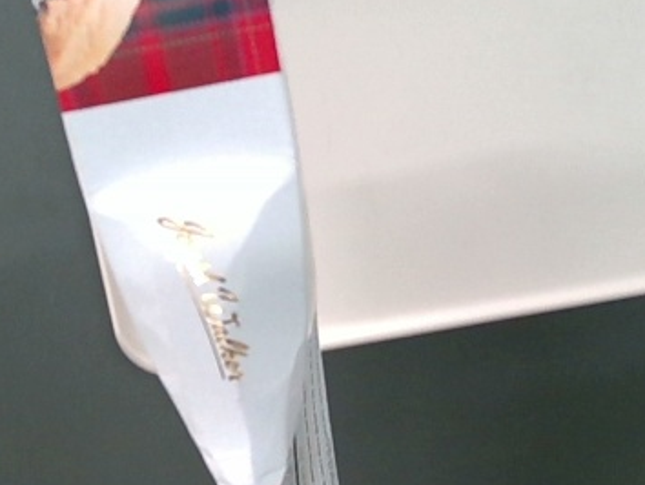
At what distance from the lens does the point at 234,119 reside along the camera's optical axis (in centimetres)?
12.6

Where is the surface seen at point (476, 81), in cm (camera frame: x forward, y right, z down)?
(44.5, 9.4, -9.8)

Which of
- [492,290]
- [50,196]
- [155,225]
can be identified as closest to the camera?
[155,225]

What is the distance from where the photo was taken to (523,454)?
1.583 feet

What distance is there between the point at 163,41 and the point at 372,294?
347 millimetres

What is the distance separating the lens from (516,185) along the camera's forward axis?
456 millimetres

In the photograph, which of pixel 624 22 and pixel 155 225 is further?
pixel 624 22

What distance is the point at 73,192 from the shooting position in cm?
43.0

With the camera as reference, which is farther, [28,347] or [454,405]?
[454,405]

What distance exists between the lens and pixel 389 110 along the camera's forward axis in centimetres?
44.2

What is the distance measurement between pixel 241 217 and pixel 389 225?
13.04 inches

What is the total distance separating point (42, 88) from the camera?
1.384ft

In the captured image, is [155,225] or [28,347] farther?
[28,347]

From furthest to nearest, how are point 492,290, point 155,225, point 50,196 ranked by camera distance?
1. point 492,290
2. point 50,196
3. point 155,225

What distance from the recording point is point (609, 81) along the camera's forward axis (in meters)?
0.45

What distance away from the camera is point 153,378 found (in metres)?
0.45

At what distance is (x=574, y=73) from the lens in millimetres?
449

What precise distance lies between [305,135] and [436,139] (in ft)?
0.27

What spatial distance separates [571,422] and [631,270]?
11.1 cm

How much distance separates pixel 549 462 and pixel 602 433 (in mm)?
42

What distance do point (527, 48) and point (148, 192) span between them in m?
0.37

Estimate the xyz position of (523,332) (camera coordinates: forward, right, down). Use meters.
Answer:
(0.471, 0.134, 0.061)

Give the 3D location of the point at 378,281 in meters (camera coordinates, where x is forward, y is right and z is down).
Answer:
(0.456, 0.036, 0.026)
